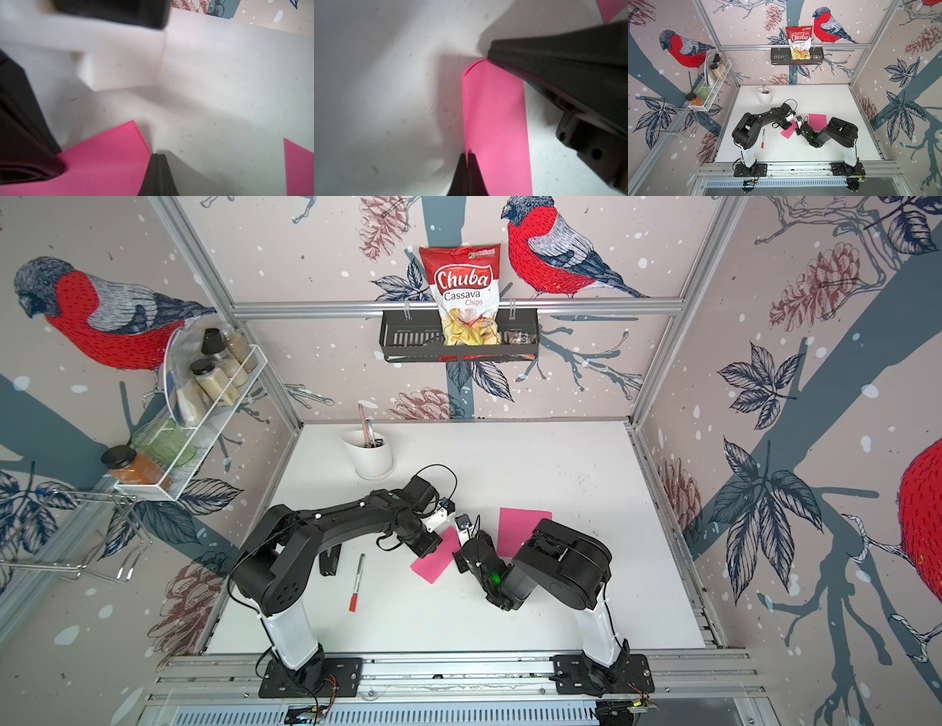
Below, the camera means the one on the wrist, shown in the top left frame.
Q1. what is distance of point [205, 156] to the camera
A1. Maybe 4.0 in.

Q2. Point [207, 96] is how far from the camera?
A2. Roughly 5.8 in from the viewpoint.

Q3. Tell me which of point [264, 187] and point [206, 46] is more distant from the lens.
A3. Point [206, 46].

Q4. Depth to point [180, 91], please.
A4. About 5.8 in from the camera.

Q5. How far does point [280, 84] lie from the point of view of this shot?
A5. Its depth is about 6.7 in.

Q6. What depth does the camera see point [230, 37] at?
A6. Maybe 10.4 in.

Q7. What's the 3D distance point [206, 46] to point [280, 84]?
A7. approx 5.3 in

